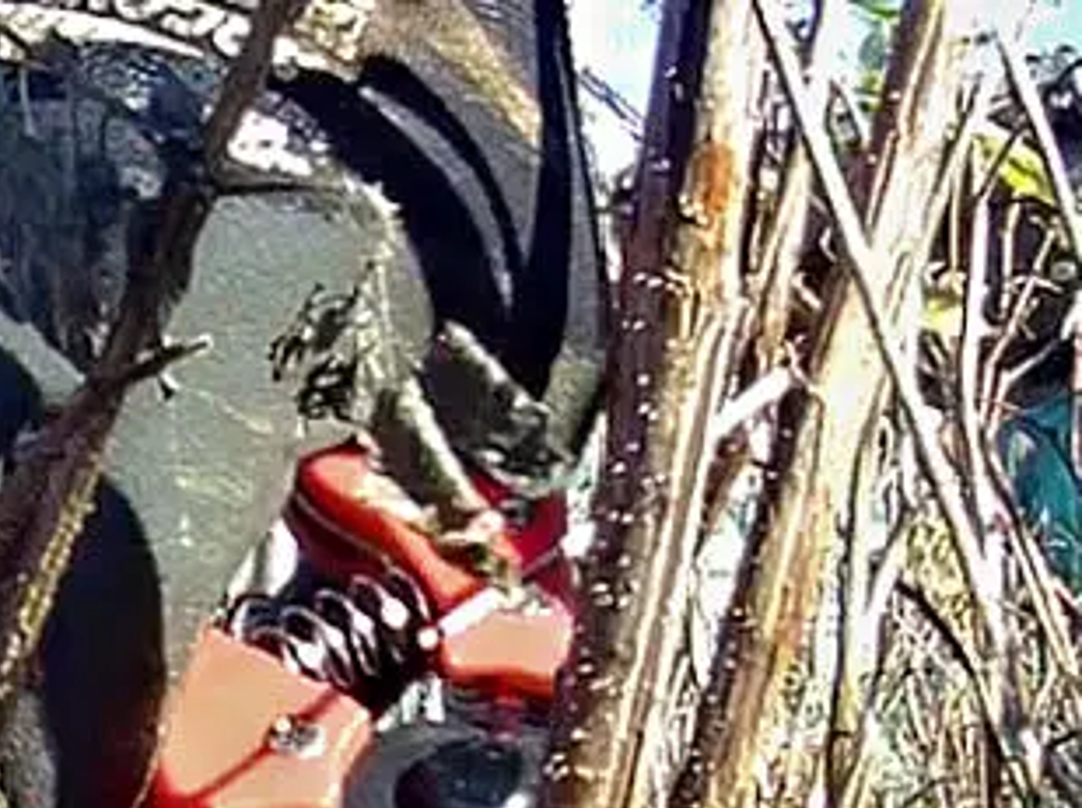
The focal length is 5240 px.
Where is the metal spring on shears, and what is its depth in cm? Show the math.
Pixel: (344, 634)
Edge pixels: (229, 624), (425, 641)
Size in the image = √((425 - 229)² + (641 - 624)²) = 197 px
Physical size ≈ 3.0 cm
Depth = focal length · physical size / size in the image = 5240 · 3.0 / 197 = 79.8 cm
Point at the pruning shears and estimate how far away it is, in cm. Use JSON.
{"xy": [418, 795], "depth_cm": 76.1}
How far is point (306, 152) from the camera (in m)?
0.782
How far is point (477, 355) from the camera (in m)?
0.813
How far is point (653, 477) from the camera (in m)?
0.755
